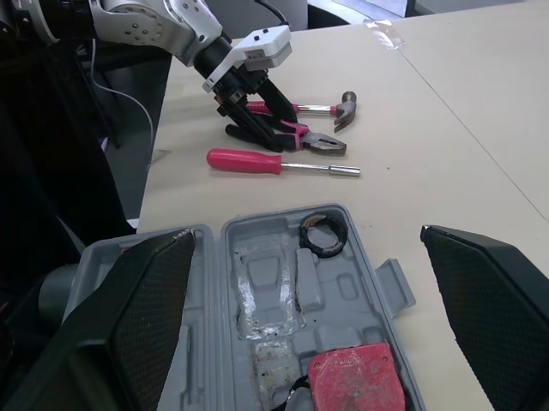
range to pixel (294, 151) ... 42.6 cm
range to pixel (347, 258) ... 30.7 cm
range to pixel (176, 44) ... 36.0 cm
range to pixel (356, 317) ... 27.1 cm
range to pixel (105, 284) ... 6.6 cm
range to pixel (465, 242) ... 8.0 cm
